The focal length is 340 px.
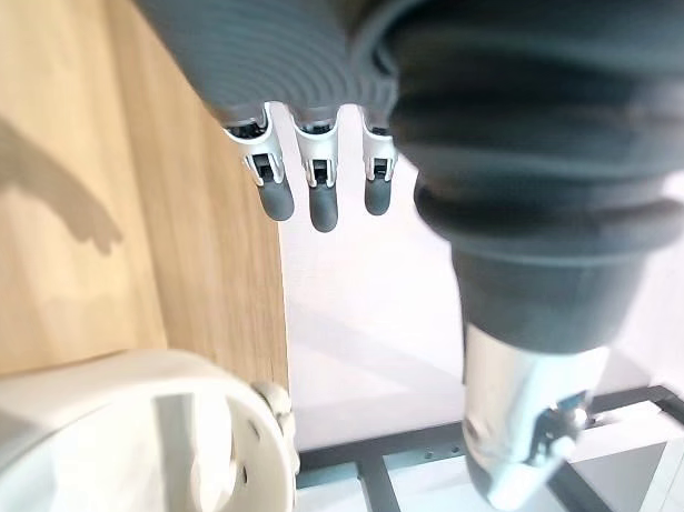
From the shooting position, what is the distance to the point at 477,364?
0.064m

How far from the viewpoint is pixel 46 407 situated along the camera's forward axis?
74mm

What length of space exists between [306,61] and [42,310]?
0.101 meters

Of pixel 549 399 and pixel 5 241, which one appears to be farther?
pixel 5 241

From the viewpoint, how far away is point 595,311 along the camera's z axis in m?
0.048

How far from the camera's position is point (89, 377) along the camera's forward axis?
0.089m

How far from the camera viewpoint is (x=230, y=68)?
0.068 m

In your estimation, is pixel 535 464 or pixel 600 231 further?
pixel 535 464

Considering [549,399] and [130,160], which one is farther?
[130,160]

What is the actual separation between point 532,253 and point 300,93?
56mm

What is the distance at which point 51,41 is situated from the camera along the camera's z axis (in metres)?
0.109

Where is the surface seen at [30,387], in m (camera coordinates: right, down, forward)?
(-0.076, 0.032, 0.084)

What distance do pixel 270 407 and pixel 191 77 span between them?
11.5cm

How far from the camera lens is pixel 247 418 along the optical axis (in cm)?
13.0

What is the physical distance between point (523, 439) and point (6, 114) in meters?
0.145

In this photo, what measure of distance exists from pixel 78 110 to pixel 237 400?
11.5cm

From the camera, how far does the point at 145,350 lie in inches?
4.83

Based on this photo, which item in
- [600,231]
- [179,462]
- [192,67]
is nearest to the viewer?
[600,231]

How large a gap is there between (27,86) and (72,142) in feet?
0.075

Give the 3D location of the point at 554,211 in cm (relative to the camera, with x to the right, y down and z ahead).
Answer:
(2.8, -0.6, 4.4)

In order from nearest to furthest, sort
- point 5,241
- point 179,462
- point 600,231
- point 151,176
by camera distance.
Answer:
1. point 600,231
2. point 5,241
3. point 179,462
4. point 151,176

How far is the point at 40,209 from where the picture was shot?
10.1 centimetres

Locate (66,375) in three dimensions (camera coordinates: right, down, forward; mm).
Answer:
(-75, 33, 93)
